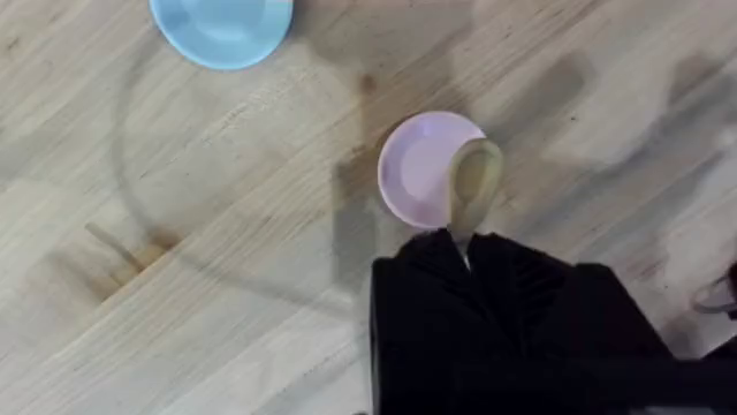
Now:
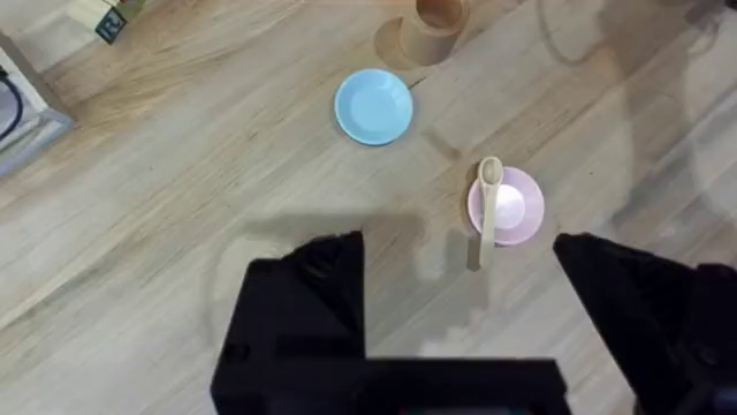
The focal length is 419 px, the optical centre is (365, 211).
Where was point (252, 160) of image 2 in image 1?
[21, 92]
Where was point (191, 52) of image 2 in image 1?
out of view
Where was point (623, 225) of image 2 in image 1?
[598, 193]
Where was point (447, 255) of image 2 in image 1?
[345, 236]
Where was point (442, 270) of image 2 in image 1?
[337, 255]
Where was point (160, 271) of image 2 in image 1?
out of view
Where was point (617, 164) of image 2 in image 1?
[614, 103]
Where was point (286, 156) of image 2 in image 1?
[79, 84]
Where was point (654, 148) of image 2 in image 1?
[676, 78]
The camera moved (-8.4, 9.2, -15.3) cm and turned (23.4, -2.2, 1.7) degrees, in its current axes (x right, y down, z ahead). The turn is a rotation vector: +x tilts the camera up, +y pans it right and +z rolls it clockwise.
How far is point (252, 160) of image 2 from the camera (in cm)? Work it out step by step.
Same point in image 1: (21, 92)
Lens distortion: small
Without the rotation = (21, 92) rotated by (-23.4, 2.2, -1.7) degrees = (54, 277)
Shift in x = 54 - 252 = -198 px
Pixels from centre = 54 - 365 = -311 px
Depth = (focal length * move right - pixels from centre * move ahead) / shift = (419 * (-8.4) - (-311) * (-15.3)) / (-198) = (-3519.6 - 4758.3) / (-198) = -8277.9 / (-198) = 41.8 cm
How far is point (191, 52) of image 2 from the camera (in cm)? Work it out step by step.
Same point in image 1: out of view, so can't triangulate
Depth by eye: about 42.5 cm
